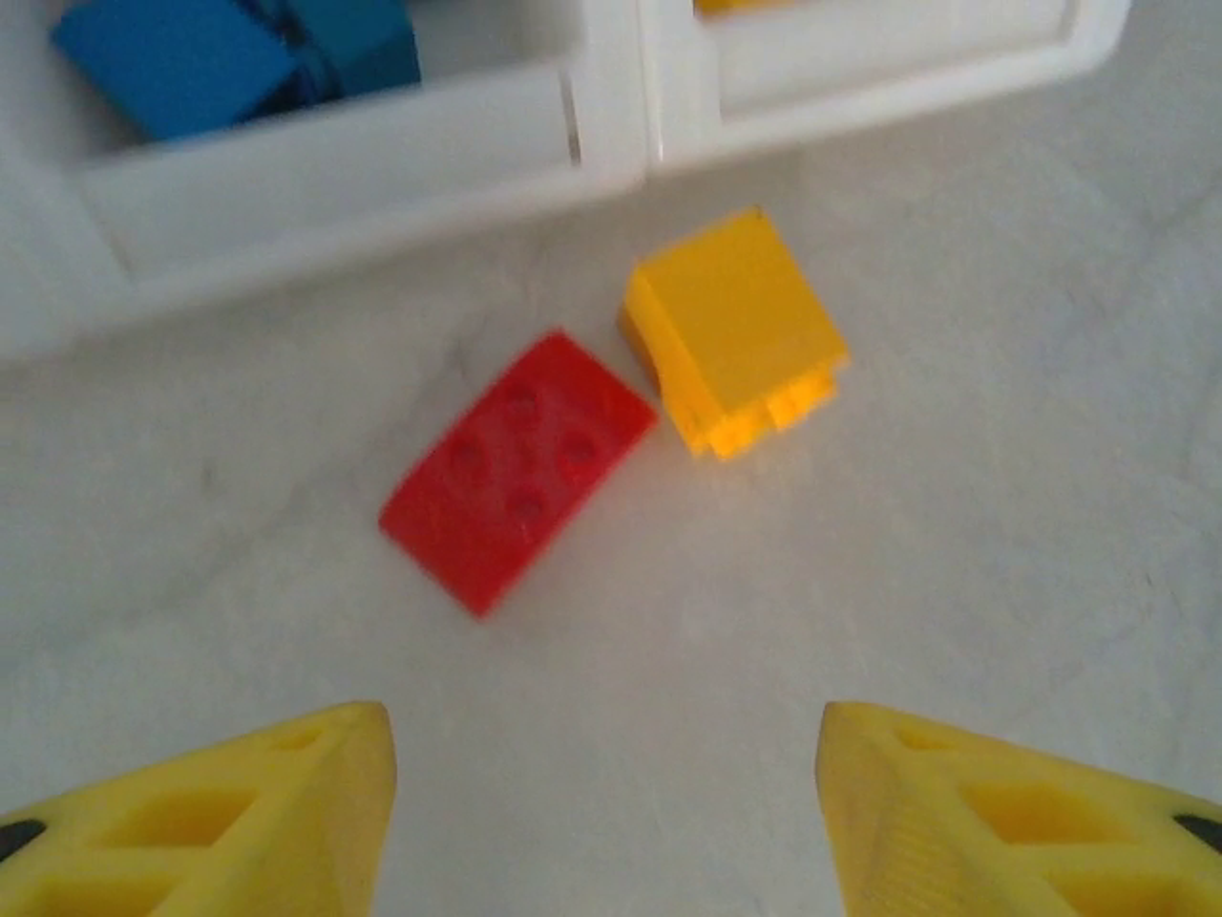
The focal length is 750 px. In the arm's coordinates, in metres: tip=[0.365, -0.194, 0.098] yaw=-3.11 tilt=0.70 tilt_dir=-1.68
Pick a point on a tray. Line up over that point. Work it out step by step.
Tray: pixel (363, 182)
Going straight down, the gripper lands at: (563, 699)
Error right in the image ≈ -0.042 m
Error up in the image ≈ 0.099 m
Image right, in the arm's axes = (cos(yaw), sin(yaw)) = (cos(-3.11), sin(-3.11)) = (-1.000, -0.032)
Image up, in the arm's axes = (-sin(yaw), cos(yaw)) = (0.032, -1.000)
Move = error right × image right + error up × image up = -0.042 × (-1.000, -0.032) + 0.099 × (0.032, -1.000) = (0.045, -0.098) m
Target = tip + move = (0.365, -0.194) + (0.045, -0.098) = (0.410, -0.292) m
Length of the move = √(0.045² + (-0.098)²) = 0.108 m
Already lined up (within 0.02 m)? 0.108 ≥ 0.02, so no
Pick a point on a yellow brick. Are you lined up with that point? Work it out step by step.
Yellow brick: pixel (736, 325)
Going straight down, the gripper lands at: (563, 699)
Error right in the image ≈ 0.033 m
Error up in the image ≈ 0.075 m
Image right, in the arm's axes = (cos(yaw), sin(yaw)) = (cos(-3.11), sin(-3.11)) = (-1.000, -0.032)
Image up, in the arm's axes = (-sin(yaw), cos(yaw)) = (0.032, -1.000)
Move = error right × image right + error up × image up = 0.033 × (-1.000, -0.032) + 0.075 × (0.032, -1.000) = (-0.031, -0.076) m
Target = tip + move = (0.365, -0.194) + (-0.031, -0.076) = (0.334, -0.270) m
Length of the move = √((-0.031)² + (-0.076)²) = 0.082 m
Lined up (within 0.02 m)? 0.082 ≥ 0.02, so no
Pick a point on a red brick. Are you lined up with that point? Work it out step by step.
Red brick: pixel (516, 469)
Going straight down, the gripper lands at: (563, 699)
Error right in the image ≈ -0.012 m
Error up in the image ≈ 0.047 m
Image right, in the arm's axes = (cos(yaw), sin(yaw)) = (cos(-3.11), sin(-3.11)) = (-1.000, -0.032)
Image up, in the arm's axes = (-sin(yaw), cos(yaw)) = (0.032, -1.000)
Move = error right × image right + error up × image up = -0.012 × (-1.000, -0.032) + 0.047 × (0.032, -1.000) = (0.014, -0.047) m
Target = tip + move = (0.365, -0.194) + (0.014, -0.047) = (0.379, -0.241) m
Length of the move = √(0.014² + (-0.047)²) = 0.049 m
Lined up (within 0.02 m)? 0.049 ≥ 0.02, so no
